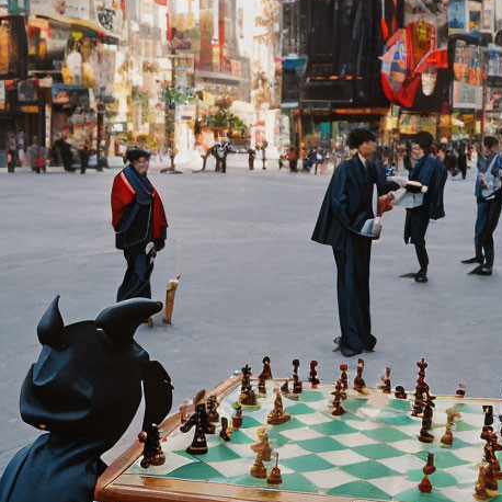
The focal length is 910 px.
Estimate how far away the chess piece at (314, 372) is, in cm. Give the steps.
Opposite edges: (311, 360), (315, 388)
Physical span ≈ 9.8 cm
Span in pixels = √((315 − 311)² + (388 − 360)²) = 28 px
Distance from the camera = focal length × physical span ÷ span in pixels = 910 × 9.8 ÷ 28 = 318.5 cm
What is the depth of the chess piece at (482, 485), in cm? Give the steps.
Opposite edges: (481, 463), (484, 501)
Physical span ≈ 9.2 cm
Span in pixels = √((484 − 481)² + (501 − 463)²) = 38 px
Distance from the camera = focal length × physical span ÷ span in pixels = 910 × 9.2 ÷ 38 = 220.3 cm
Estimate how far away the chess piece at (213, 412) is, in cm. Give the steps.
Opposite edges: (212, 394), (213, 433)
Physical span ≈ 11.6 cm
Span in pixels = √((213 − 212)² + (433 − 394)²) = 39 px
Distance from the camera = focal length × physical span ÷ span in pixels = 910 × 11.6 ÷ 39 = 270.7 cm
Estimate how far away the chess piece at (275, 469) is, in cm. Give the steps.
Opposite edges: (274, 451), (274, 486)
Physical span ≈ 8.6 cm
Span in pixels = 486 − 451 = 35 px
Distance from the camera = focal length × physical span ÷ span in pixels = 910 × 8.6 ÷ 35 = 223.6 cm
